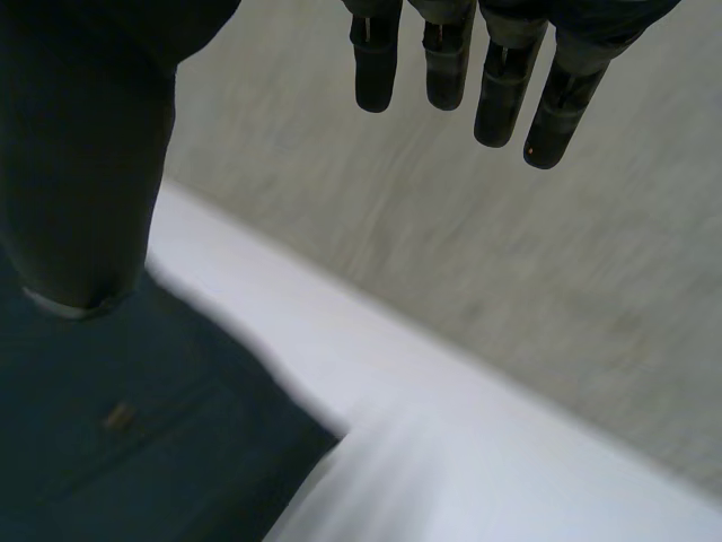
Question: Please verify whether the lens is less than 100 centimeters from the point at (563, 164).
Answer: Yes

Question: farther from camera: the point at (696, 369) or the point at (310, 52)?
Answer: The point at (310, 52)

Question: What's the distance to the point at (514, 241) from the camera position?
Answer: About 64.0 centimeters

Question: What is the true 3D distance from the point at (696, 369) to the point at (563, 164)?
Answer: About 31.7 centimeters

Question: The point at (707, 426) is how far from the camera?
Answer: About 56.9 centimeters

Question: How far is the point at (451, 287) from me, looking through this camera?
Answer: About 68.1 centimeters

